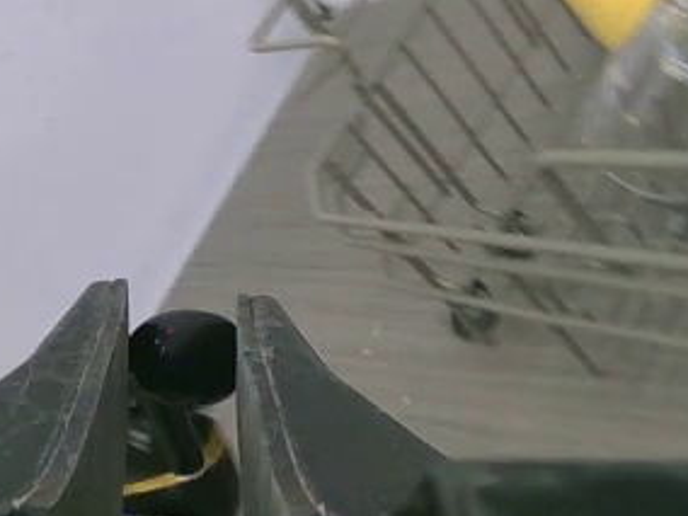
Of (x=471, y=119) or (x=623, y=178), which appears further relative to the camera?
(x=471, y=119)

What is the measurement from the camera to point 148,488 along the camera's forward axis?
0.221 m

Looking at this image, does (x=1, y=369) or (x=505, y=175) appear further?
(x=1, y=369)

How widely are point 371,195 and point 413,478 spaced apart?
0.645m

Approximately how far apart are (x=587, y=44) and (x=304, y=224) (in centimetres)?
24.3

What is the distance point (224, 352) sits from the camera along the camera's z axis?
0.487 ft

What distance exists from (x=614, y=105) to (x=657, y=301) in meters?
0.113

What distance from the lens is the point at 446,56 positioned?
30.91 inches

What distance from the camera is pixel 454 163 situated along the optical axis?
2.253ft

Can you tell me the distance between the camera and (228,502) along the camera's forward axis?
0.741 ft

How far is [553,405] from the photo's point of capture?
517mm

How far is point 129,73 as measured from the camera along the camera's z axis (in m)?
0.854

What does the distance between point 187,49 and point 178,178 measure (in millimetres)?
126

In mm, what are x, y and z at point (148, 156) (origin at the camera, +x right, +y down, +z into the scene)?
(-183, -95, 872)

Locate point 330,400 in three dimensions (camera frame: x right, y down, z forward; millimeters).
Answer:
(-2, 15, 101)

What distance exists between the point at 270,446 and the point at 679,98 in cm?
38.2

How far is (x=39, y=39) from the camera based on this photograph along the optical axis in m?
0.785

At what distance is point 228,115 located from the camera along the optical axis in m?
0.945

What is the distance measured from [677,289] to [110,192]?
0.505 m

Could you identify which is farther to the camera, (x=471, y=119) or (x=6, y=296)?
(x=6, y=296)

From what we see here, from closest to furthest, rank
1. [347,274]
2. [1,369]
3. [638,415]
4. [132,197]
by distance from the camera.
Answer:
1. [638,415]
2. [347,274]
3. [1,369]
4. [132,197]

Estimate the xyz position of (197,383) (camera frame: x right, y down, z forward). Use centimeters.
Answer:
(-2.3, 2.0, 14.8)

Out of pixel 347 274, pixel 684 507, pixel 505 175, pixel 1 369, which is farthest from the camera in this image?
pixel 1 369
